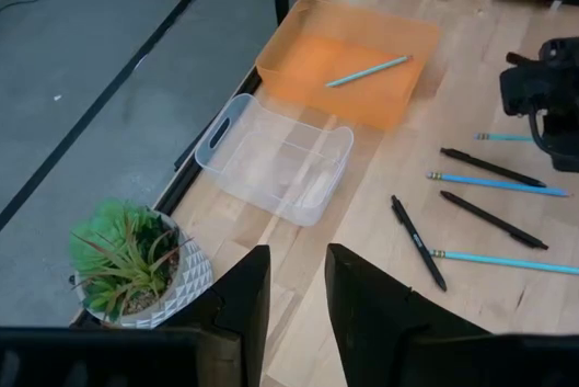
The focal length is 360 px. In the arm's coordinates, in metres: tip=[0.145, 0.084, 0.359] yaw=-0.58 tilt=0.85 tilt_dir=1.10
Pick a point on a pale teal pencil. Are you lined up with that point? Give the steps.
Pale teal pencil: pixel (440, 253)
Going straight down, the gripper lands at: (313, 360)
Gap right in the image ~ 0.178 m
Gap up in the image ~ 0.128 m
Image right, in the arm's axes = (cos(yaw), sin(yaw)) = (cos(-0.58), sin(-0.58)) = (0.836, -0.548)
Image up, in the arm's axes = (-sin(yaw), cos(yaw)) = (0.548, 0.836)
Move = gap right * image right + gap up * image up = 0.178 * (0.836, -0.548) + 0.128 * (0.548, 0.836) = (0.219, 0.009) m
New position = tip + move = (0.145, 0.084) + (0.219, 0.009) = (0.364, 0.093) m
Distance to move = sqrt(0.219**2 + 0.009**2) = 0.219 m
Lined up (within 0.02 m)? 0.219 >= 0.02, so no
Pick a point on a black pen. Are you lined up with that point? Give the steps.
Black pen: pixel (398, 208)
Going straight down, the gripper lands at: (313, 360)
Gap right in the image ~ 0.134 m
Gap up in the image ~ 0.194 m
Image right, in the arm's axes = (cos(yaw), sin(yaw)) = (cos(-0.58), sin(-0.58)) = (0.836, -0.548)
Image up, in the arm's axes = (-sin(yaw), cos(yaw)) = (0.548, 0.836)
Move = gap right * image right + gap up * image up = 0.134 * (0.836, -0.548) + 0.194 * (0.548, 0.836) = (0.218, 0.089) m
New position = tip + move = (0.145, 0.084) + (0.218, 0.089) = (0.363, 0.173) m
Distance to move = sqrt(0.218**2 + 0.089**2) = 0.235 m
Lined up (within 0.02 m)? 0.235 >= 0.02, so no
